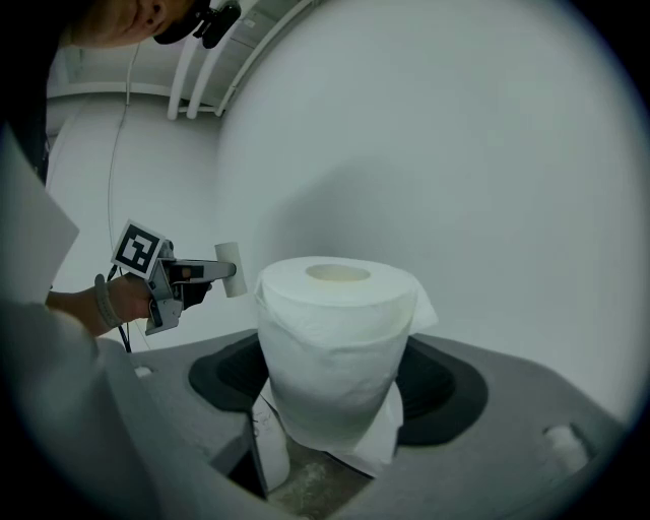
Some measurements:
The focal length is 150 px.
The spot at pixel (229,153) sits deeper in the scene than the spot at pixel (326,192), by 45.4 cm.
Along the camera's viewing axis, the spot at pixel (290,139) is 37.9 cm out.
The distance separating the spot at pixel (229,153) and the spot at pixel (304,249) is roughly 94.6 cm.
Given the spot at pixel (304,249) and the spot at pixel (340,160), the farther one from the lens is the spot at pixel (304,249).
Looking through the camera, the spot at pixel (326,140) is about 30.5 cm away.
